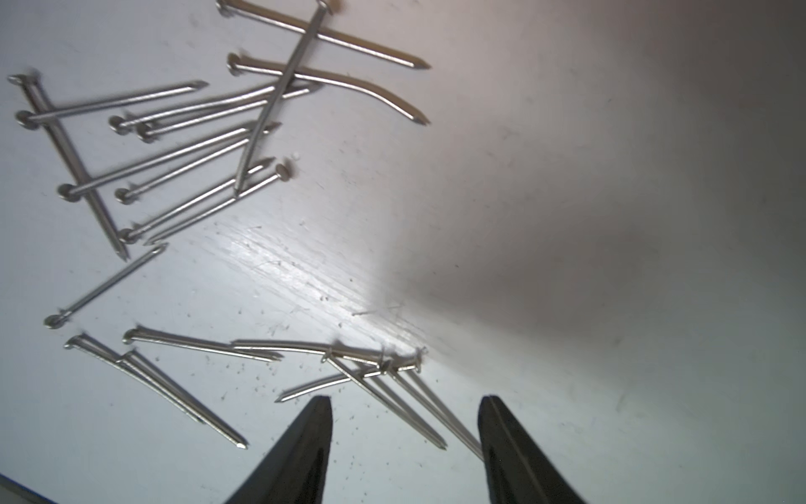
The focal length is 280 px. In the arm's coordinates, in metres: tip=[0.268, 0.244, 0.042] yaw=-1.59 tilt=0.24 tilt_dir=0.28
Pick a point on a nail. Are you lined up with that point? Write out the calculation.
Nail: at (135, 263)
Spot straight below the gripper: (411, 349)
Offset right in the image ≈ -0.126 m
Offset up in the image ≈ 0.035 m
Image right, in the arm's axes = (cos(yaw), sin(yaw)) = (cos(-1.59), sin(-1.59)) = (-0.019, -1.000)
Image up, in the arm's axes = (-sin(yaw), cos(yaw)) = (1.000, -0.019)
Move = offset right × image right + offset up × image up = -0.126 × (-0.019, -1.000) + 0.035 × (1.000, -0.019) = (0.037, 0.125) m
New position = tip + move = (0.268, 0.244) + (0.037, 0.125) = (0.305, 0.369) m
Length of the move = √(0.037² + 0.125²) = 0.130 m
Lined up (within 0.02 m)? 0.130 ≥ 0.02, so no
